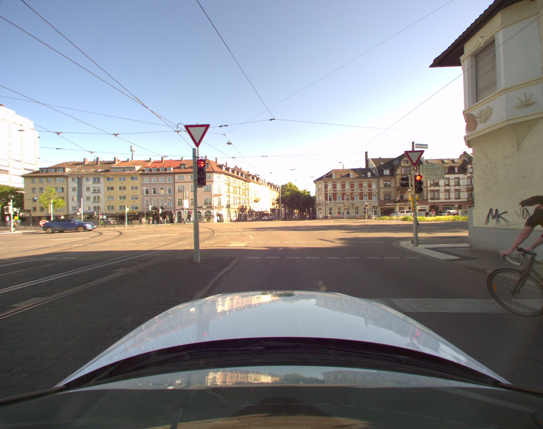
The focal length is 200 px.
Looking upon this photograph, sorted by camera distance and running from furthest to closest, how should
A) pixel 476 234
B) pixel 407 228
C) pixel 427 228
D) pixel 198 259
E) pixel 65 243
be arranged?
pixel 407 228 → pixel 427 228 → pixel 65 243 → pixel 476 234 → pixel 198 259

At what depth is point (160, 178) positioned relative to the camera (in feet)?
192

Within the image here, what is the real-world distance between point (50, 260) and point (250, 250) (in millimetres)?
6974

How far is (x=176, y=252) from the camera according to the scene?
8.12 metres

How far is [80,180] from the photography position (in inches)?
2299

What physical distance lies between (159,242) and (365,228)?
1621 cm

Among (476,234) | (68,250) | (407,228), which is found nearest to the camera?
(476,234)

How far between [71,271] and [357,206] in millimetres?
59546

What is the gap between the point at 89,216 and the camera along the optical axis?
59550 millimetres

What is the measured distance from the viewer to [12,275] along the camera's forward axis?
16.7ft

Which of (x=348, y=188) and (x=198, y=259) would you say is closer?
(x=198, y=259)

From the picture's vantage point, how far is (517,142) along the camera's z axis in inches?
240

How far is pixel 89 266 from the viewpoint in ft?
19.4

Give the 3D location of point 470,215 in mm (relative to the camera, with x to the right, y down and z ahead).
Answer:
(7415, 65, 7731)

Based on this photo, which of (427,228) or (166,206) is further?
(166,206)

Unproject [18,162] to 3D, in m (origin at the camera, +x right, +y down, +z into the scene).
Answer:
(-97.32, -19.09, 76.86)

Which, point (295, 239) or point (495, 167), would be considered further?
point (295, 239)

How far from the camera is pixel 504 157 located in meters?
6.51

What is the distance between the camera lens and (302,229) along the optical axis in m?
18.6

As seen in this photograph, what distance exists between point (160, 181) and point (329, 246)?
61749 millimetres

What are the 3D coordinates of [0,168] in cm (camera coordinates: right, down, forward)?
(-9748, -1580, 7219)

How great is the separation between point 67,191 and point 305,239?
77811mm

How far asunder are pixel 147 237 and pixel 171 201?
48.5 metres
